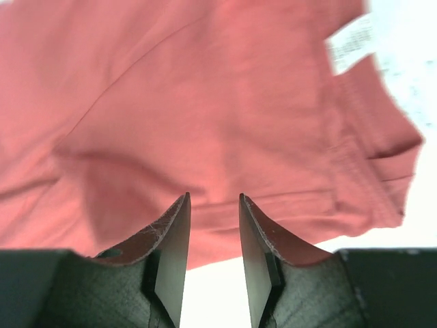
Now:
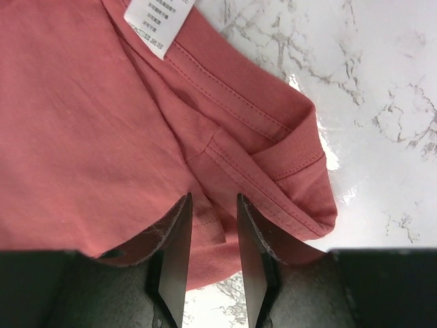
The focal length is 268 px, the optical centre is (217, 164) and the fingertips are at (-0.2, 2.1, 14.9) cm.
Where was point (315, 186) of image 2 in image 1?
[400, 192]
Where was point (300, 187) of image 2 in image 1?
[392, 190]
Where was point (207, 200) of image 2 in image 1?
[329, 183]
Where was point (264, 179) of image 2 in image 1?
[372, 178]
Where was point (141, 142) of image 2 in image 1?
[296, 126]
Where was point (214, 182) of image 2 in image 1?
[338, 171]
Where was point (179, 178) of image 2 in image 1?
[314, 160]
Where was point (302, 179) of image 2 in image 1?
[396, 184]
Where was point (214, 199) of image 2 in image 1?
[335, 183]
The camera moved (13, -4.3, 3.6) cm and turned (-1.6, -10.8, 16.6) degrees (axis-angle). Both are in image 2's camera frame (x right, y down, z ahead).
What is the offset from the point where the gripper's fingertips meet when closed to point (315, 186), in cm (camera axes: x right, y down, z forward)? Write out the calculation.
Match in image 1: (400, 192)
Lens distortion: small
With the camera's turn undone = (400, 192) rotated by (1.6, 10.8, -16.6) degrees = (485, 118)
Parallax in x = 485 - 315 = 170 px
Pixels from centre = 485 - 217 = 268 px
Depth = (focal length · move right - pixels from centre · move ahead) / parallax = (268 · 13 - 268 · 3.6) / 170 = (3484 - 964.8) / 170 = 2519.2 / 170 = 14.8 cm
Right of the camera = (x - centre x) · depth / focal length = (315 - 217) · 14.8 / 268 = 5.4 cm
Down from the camera = (y - centre y) · depth / focal length = (186 - 164) · 14.8 / 268 = 1.2 cm
From the fingertips = (right, down, depth) - fingertips = (5.4, 1.2, 14.8) - (-0.2, 2.1, 14.9) = (5.6, -0.9, -0.1) cm
Between the fingers? no
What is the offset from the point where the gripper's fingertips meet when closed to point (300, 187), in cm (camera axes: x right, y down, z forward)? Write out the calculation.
Match in image 1: (392, 190)
Lens distortion: small
With the camera's turn undone = (392, 190) rotated by (1.6, 10.8, -16.6) degrees = (474, 119)
Parallax in x = 474 - 300 = 174 px
Pixels from centre = 474 - 217 = 257 px
Depth = (focal length · move right - pixels from centre · move ahead) / parallax = (268 · 13 - 257 · 3.6) / 174 = (3484 - 925.2) / 174 = 2558.8 / 174 = 14.7 cm
Right of the camera = (x - centre x) · depth / focal length = (300 - 217) · 14.7 / 268 = 4.6 cm
Down from the camera = (y - centre y) · depth / focal length = (187 - 164) · 14.7 / 268 = 1.3 cm
From the fingertips = (right, down, depth) - fingertips = (4.6, 1.3, 14.7) - (-0.2, 2.1, 14.9) = (4.8, -0.8, -0.2) cm
Between the fingers? maybe
